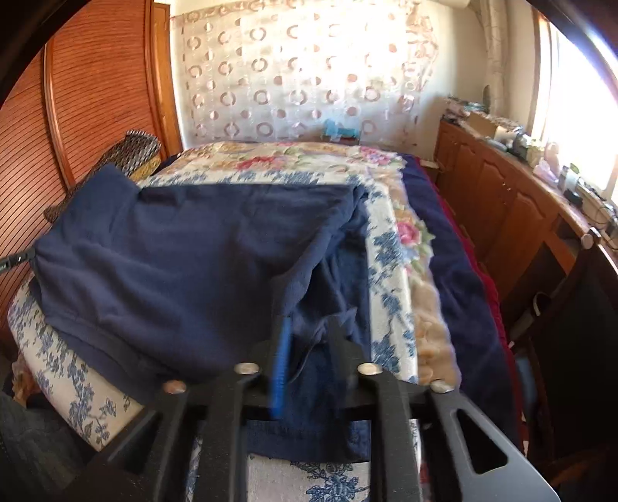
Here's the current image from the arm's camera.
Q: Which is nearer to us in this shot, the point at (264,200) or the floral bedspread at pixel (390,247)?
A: The floral bedspread at pixel (390,247)
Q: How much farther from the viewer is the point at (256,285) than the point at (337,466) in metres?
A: Around 0.107 m
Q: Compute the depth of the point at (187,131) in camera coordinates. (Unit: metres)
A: Around 1.900 m
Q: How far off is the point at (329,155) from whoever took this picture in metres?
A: Around 1.201 m
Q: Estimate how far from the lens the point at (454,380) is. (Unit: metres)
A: Around 0.382 m
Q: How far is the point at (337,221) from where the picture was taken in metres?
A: Around 0.290 m
